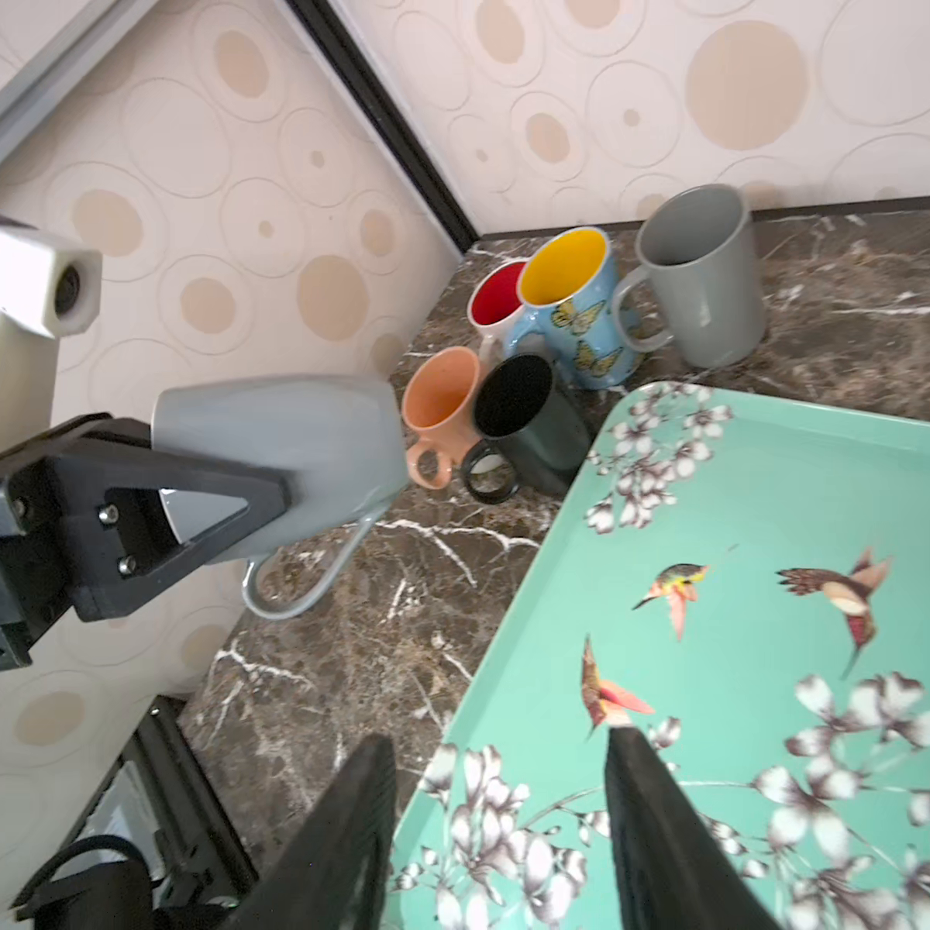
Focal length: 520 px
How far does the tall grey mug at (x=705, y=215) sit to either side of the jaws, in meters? Right by 0.158 m.
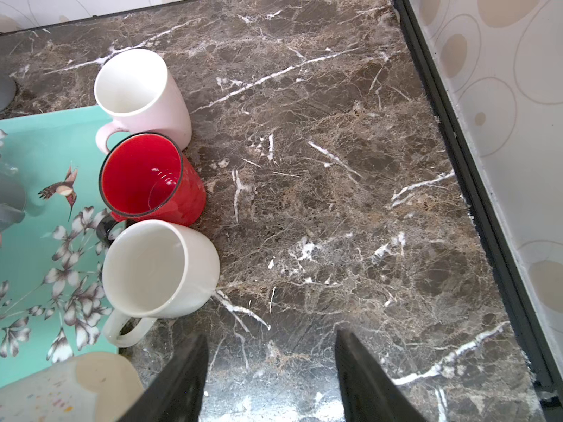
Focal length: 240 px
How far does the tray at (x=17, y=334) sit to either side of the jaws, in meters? Left by 0.307 m.
